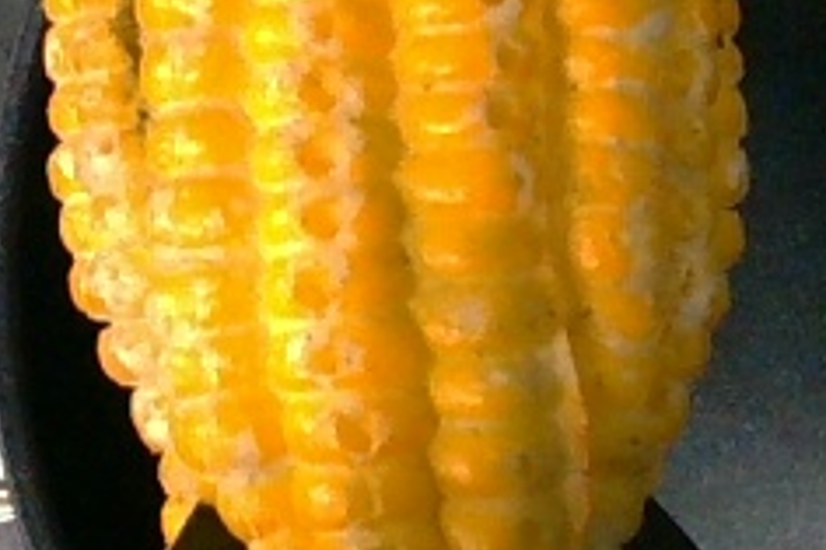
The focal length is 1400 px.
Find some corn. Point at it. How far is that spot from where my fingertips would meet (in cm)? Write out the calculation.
Where the fingertips would meet: at (370, 463), depth ≈ 10.0 cm
Corn: at (393, 64), depth ≈ 7.9 cm
Ahead = object depth − fingertip depth = 7.9 − 10.0 = -2.1 cm
Right of the fingertips ≈ 0.0 cm
Down from the fingertips ≈ -2.7 cm
Total distance = √(ahead² + right² + down²) = √((-2.1)² + 0.0² + (-2.7)²) = 3.4 cm
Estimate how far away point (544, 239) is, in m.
0.078
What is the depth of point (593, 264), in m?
0.079
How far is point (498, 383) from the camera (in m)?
0.076
